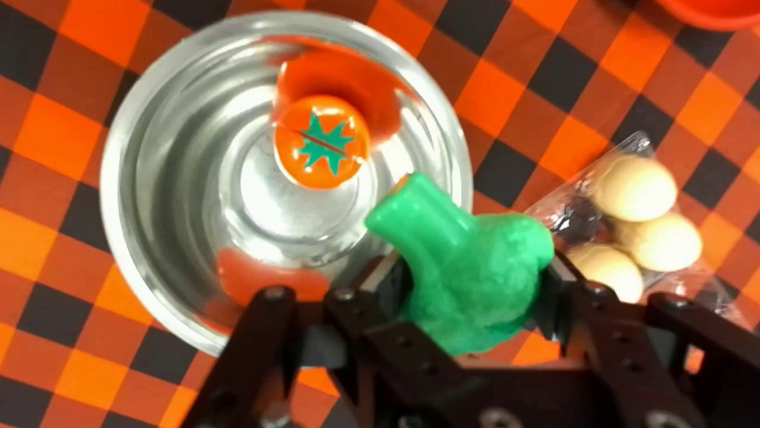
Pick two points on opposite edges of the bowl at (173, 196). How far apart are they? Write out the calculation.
Actual size ~ 17.9 cm
Edge pixels: (110, 247), (424, 70)
Apparent size = sqrt((424 - 110)**2 + (247 - 70)**2) = 360 px
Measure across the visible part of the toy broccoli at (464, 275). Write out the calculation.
Actual size ~ 4.9 cm
Edge pixels: (392, 245), (532, 303)
Apparent size = sqrt((532 - 392)**2 + (303 - 245)**2) = 152 px
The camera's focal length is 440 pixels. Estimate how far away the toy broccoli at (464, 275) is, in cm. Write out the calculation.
Depth = focal length * actual size / apparent size = 440 * 4.9 / 152 = 14.2 cm
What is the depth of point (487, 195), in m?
0.333
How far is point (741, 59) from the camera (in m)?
0.323
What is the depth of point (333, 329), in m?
0.113
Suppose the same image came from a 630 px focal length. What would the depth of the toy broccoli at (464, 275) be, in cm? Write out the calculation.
Depth = focal length * actual size / apparent size = 630 * 4.9 / 152 = 20.3 cm
